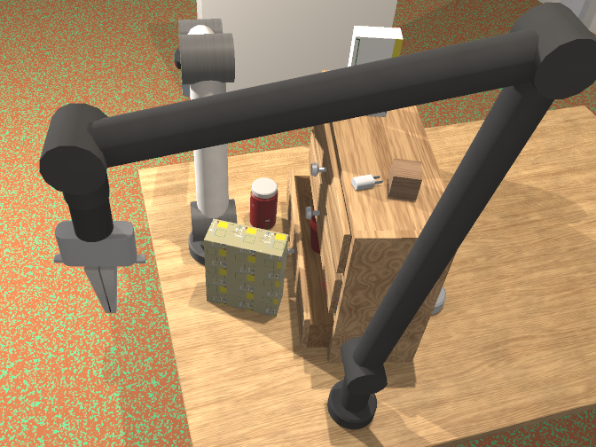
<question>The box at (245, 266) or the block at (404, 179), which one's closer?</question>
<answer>Pretty sure it's the block.</answer>
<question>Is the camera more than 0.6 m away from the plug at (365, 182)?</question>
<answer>yes</answer>
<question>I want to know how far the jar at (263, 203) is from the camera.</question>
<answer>Maybe 1.4 m.</answer>
